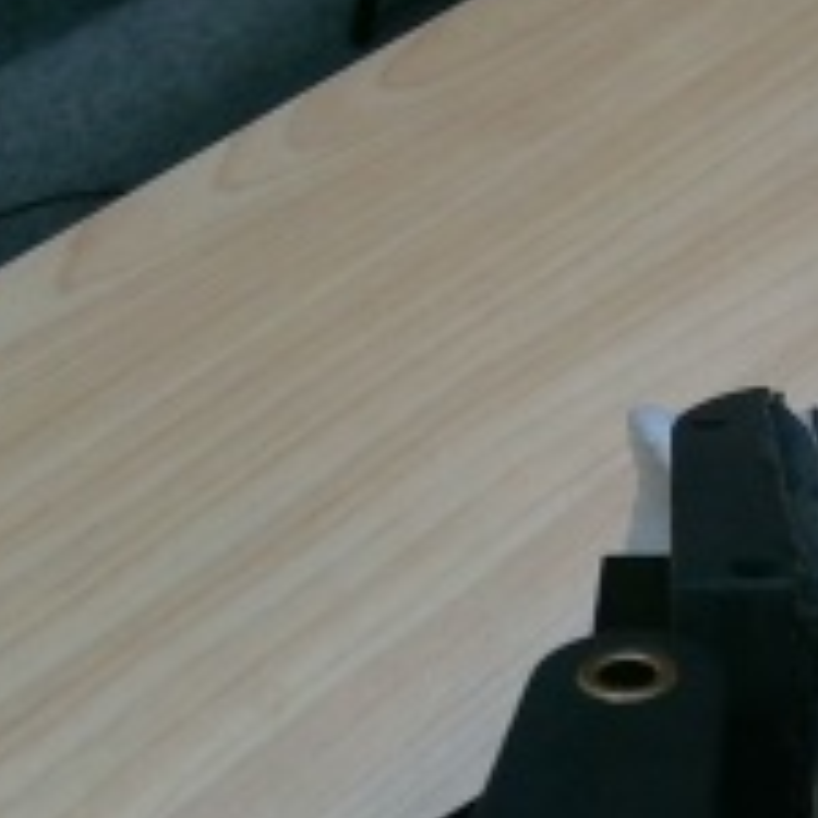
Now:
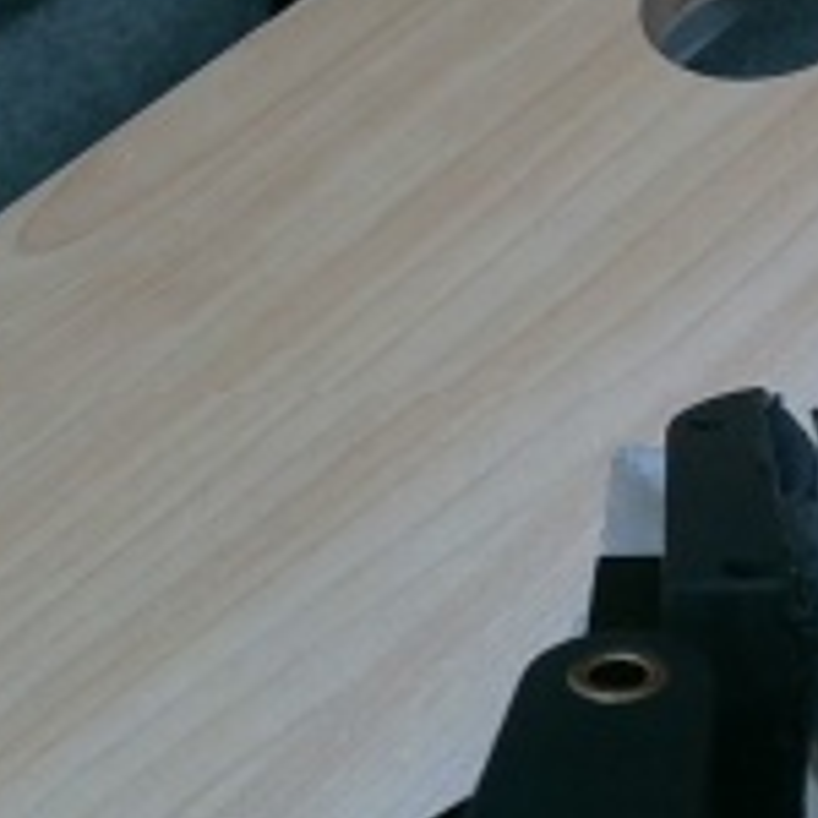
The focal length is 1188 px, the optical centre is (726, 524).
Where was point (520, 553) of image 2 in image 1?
out of view
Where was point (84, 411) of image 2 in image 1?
[459, 201]
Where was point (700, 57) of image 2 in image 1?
out of view
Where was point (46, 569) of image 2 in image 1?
[441, 308]
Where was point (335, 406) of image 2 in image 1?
[671, 209]
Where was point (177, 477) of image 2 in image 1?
[544, 250]
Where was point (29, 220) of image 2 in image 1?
[393, 65]
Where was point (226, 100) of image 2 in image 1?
out of view
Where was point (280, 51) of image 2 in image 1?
out of view
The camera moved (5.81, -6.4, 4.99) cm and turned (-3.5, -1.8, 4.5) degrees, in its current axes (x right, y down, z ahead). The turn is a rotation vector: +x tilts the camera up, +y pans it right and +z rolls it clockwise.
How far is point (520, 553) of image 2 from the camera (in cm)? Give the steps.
Match in image 1: out of view, so can't triangulate
Depth ≈ 18.9 cm
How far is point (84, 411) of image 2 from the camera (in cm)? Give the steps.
Match in image 1: (459, 201)
Lens distortion: small
Corrected for the turn = (459, 201) rotated by (3.5, 1.8, -4.5) degrees = (466, 145)
Shift in x = 466 − 84 = 382 px
Pixels from centre = 466 − 726 = -260 px
Depth = (focal length × move right − pixels from centre × move ahead) ÷ shift = (1188 × 5.81 − (-260) × 4.99) ÷ 382 = (6902.28 − (-1297.4)) ÷ 382 = 8199.68 ÷ 382 = 21.5 cm
